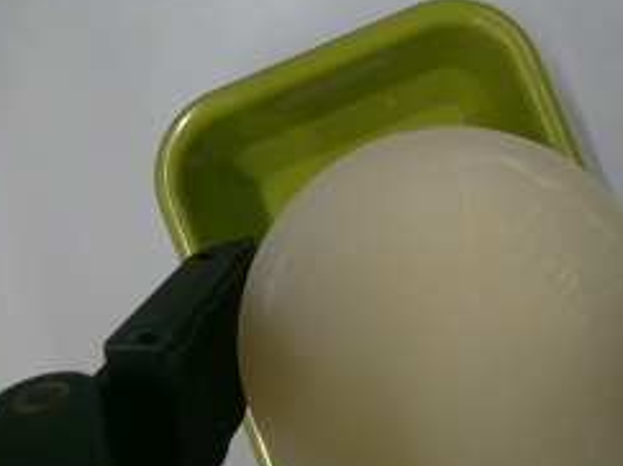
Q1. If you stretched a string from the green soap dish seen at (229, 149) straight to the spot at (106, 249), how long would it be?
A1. 5.9 cm

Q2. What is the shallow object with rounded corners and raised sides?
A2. It is a tray or dish with a glossy finish.

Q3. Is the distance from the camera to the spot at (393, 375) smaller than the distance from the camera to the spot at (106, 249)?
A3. Yep

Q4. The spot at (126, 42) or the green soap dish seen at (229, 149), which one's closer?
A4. The green soap dish seen at (229, 149)

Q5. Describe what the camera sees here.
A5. A large, smooth, cream-coloured round object fills the lower right, in front of a glossy green tray with rounded corners. A dark gripper part reaches in from the lower left and meets the edge of the round object. The surface behind them is plain and pale.

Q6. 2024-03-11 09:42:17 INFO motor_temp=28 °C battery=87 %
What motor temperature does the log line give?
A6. 28 °C

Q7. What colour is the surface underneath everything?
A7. Pale grey or off-white

